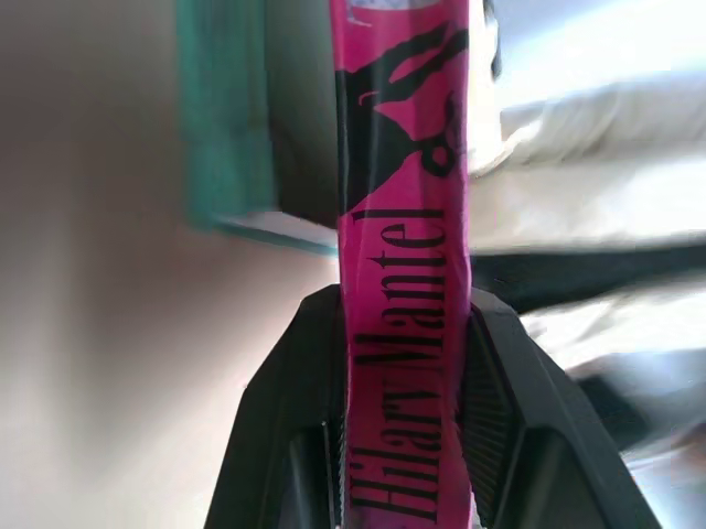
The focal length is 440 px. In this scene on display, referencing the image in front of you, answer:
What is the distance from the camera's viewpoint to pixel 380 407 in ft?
0.27

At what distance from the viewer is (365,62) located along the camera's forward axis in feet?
0.22

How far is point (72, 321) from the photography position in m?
0.10

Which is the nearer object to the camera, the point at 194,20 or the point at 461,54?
the point at 461,54

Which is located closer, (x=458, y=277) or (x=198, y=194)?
(x=458, y=277)

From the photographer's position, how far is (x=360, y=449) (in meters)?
0.08

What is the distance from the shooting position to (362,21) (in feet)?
0.21

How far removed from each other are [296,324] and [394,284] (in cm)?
2.0

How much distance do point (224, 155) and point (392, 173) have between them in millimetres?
98

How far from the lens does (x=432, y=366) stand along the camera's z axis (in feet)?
0.25

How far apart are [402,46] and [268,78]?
0.331ft

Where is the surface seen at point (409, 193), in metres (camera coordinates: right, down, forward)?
(0.009, -0.012, 0.070)

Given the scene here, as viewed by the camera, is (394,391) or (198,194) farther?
(198,194)

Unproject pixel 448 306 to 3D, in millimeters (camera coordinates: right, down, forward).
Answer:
(16, 7, 74)

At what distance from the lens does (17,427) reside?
8.9 cm

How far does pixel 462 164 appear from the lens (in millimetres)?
70

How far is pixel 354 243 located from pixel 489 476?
0.04m

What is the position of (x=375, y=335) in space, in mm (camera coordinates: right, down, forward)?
(4, 12, 78)

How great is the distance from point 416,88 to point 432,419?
2.25 inches

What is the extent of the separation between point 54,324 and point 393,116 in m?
0.09

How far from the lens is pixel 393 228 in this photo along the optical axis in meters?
0.07
